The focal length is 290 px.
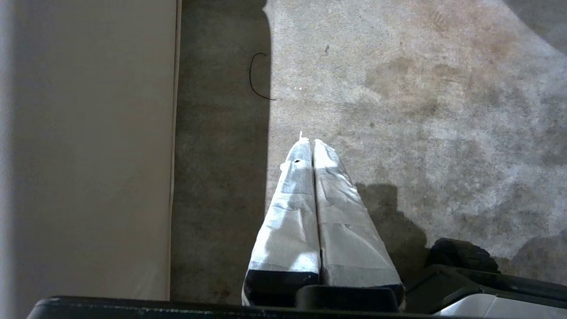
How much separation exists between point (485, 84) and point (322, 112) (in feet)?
1.06

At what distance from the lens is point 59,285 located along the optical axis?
8.79 inches

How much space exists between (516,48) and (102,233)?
74.2cm

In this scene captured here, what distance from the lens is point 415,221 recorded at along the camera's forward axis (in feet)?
1.87

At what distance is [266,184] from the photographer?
55.8 centimetres

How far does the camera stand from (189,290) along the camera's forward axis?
566 mm

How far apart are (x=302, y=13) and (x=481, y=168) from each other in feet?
1.52

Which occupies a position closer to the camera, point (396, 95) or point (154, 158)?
point (154, 158)

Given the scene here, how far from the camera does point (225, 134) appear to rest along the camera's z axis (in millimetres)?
551

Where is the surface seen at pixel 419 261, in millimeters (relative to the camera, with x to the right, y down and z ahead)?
(273, 193, 574)

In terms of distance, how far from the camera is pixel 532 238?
0.57 m

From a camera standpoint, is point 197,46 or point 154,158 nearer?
point 154,158

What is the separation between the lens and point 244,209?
56.0cm

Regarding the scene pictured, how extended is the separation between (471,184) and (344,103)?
29.9cm

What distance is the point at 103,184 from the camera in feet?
0.84

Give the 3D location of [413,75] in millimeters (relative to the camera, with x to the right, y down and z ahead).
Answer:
(252, -173, 552)

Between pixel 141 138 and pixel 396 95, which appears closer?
pixel 141 138
